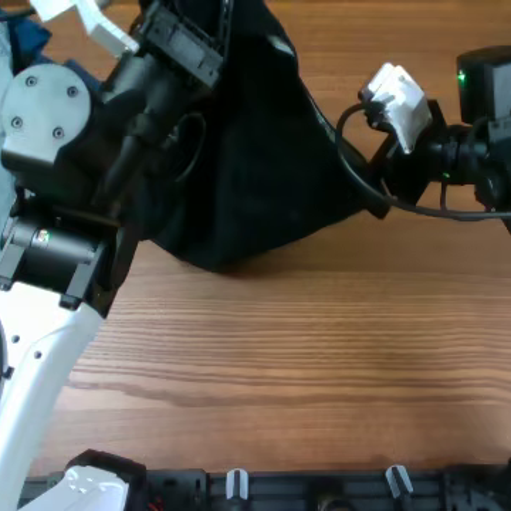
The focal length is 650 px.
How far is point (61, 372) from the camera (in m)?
0.447
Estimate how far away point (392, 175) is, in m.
0.652
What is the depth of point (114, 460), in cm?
70.6
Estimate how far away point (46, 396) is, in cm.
43.5
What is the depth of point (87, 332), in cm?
45.5
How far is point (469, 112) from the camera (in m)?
0.597
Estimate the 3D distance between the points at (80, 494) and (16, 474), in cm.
20.6
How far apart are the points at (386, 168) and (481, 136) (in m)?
0.096
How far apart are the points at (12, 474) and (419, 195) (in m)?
0.458
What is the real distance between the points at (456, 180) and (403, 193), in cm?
5.4
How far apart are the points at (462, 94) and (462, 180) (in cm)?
9.1
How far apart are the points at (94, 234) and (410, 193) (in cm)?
34.4
